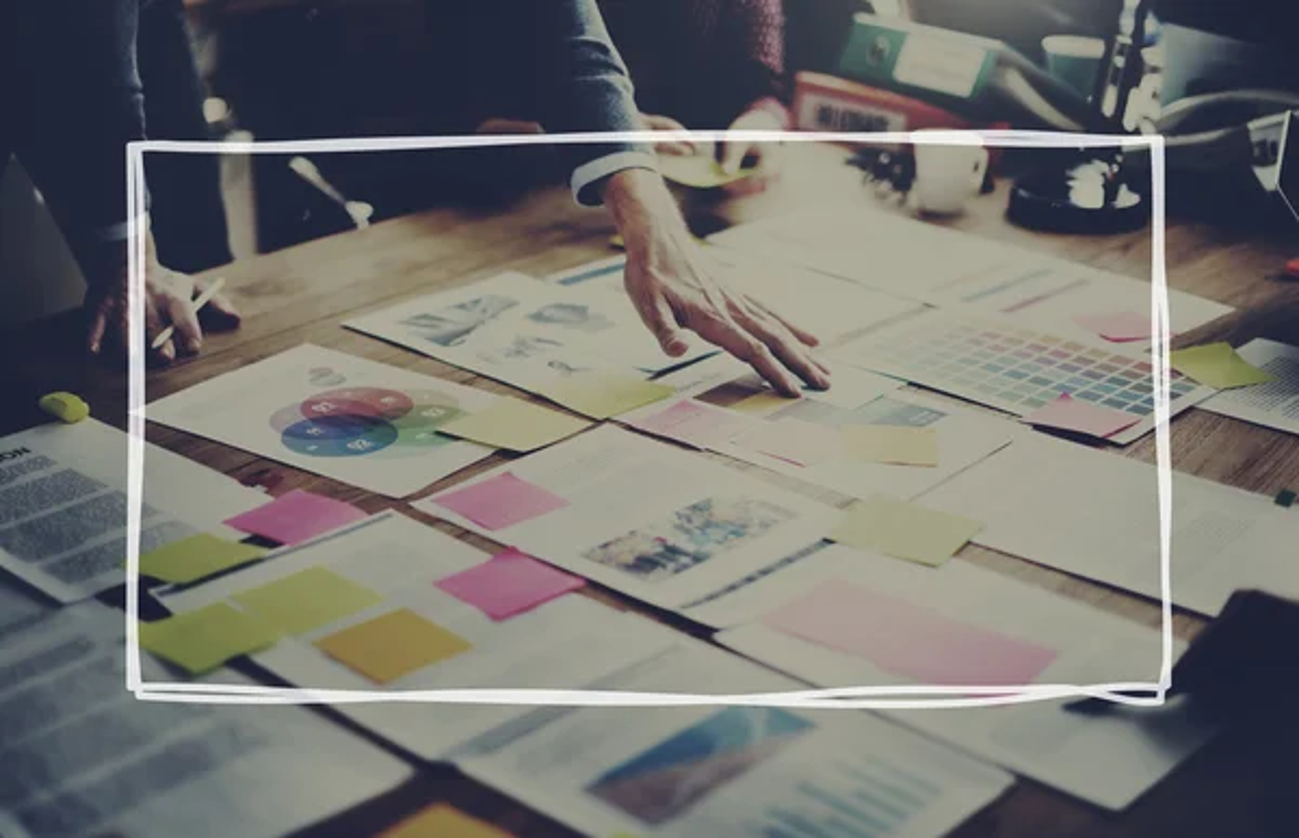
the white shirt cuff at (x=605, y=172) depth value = 181.0 cm
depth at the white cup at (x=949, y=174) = 206.2 cm
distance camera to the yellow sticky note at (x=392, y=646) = 126.7 cm
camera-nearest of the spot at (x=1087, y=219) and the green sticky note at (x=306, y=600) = The green sticky note at (x=306, y=600)
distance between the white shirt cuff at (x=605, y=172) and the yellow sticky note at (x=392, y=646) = 65.3 cm
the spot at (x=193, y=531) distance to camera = 139.8 cm
